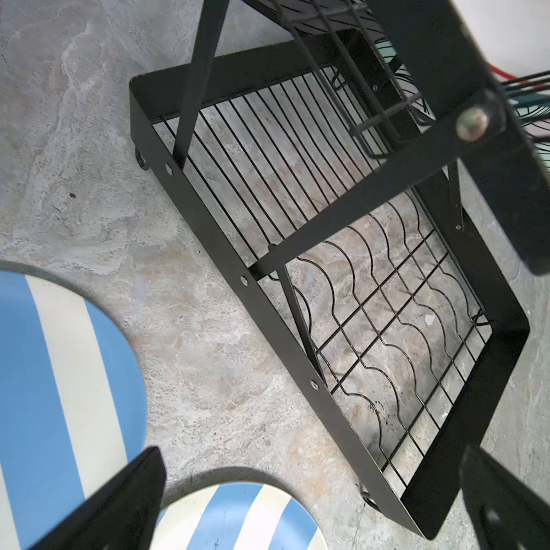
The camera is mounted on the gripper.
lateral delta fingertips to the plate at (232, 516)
6.5 cm left
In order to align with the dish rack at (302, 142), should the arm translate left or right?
Left
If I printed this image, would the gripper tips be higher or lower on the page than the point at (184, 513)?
Higher
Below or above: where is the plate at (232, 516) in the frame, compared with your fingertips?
Below
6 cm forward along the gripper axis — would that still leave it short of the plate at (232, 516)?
Yes
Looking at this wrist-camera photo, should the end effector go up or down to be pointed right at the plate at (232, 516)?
Down
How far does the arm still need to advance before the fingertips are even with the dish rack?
31.5 cm
